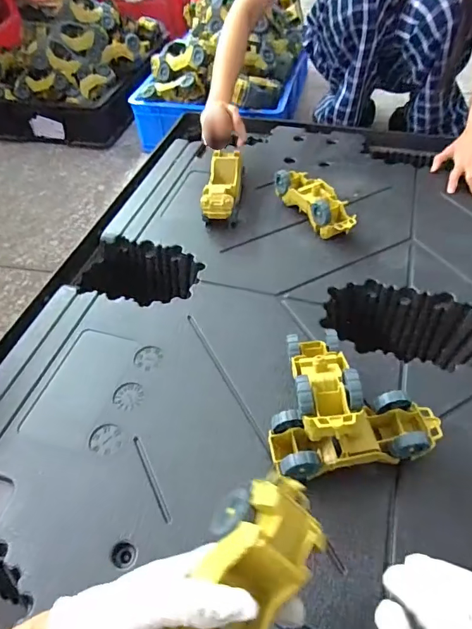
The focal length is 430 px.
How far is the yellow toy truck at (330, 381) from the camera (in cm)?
46.8
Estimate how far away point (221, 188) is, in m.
0.752
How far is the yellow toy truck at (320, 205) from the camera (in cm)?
74.0
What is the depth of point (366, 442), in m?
0.434
